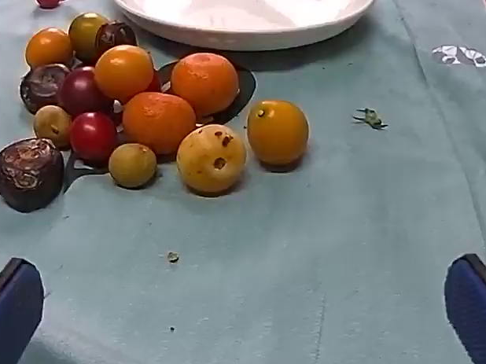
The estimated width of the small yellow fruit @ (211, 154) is 38mm.
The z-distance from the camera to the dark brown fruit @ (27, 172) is 250mm.
